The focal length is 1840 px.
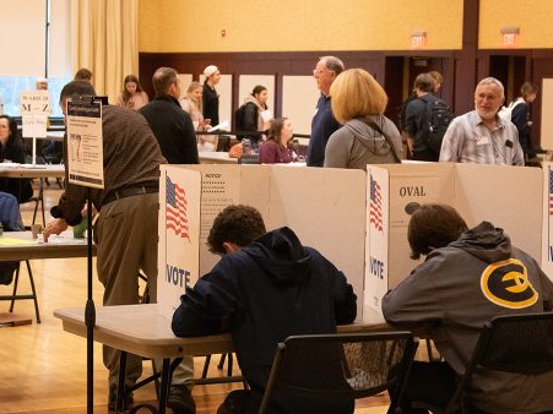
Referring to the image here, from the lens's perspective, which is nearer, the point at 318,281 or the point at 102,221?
the point at 318,281

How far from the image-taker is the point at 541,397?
541 centimetres

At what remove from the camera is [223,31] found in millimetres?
27447

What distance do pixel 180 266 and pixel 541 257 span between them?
5.37 ft

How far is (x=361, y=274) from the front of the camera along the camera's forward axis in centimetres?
611

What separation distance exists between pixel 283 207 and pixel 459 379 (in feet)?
3.66

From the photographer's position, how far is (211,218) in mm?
5775

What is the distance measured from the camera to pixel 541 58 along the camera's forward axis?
2007 centimetres

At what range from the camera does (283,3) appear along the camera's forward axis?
25675mm

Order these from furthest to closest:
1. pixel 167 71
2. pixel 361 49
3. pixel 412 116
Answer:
pixel 361 49 > pixel 412 116 > pixel 167 71

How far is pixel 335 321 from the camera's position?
5.36 meters

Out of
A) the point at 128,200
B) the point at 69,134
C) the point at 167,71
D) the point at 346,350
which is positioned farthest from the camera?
the point at 167,71

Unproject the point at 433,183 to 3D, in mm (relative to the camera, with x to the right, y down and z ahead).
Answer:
(558, -85, 6544)

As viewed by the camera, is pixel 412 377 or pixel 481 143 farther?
pixel 481 143

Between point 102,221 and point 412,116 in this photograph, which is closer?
point 102,221

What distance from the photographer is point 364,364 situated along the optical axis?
4.87m

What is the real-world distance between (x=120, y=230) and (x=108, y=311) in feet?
5.24

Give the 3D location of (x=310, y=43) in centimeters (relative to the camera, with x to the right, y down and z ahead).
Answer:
(47, -222, 2496)

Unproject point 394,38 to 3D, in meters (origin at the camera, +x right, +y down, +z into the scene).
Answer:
(1.47, -2.10, 22.93)

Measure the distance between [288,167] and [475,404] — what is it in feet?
3.88

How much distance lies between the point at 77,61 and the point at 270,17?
3.38 meters

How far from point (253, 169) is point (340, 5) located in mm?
18319

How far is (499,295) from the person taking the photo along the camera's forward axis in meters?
5.39
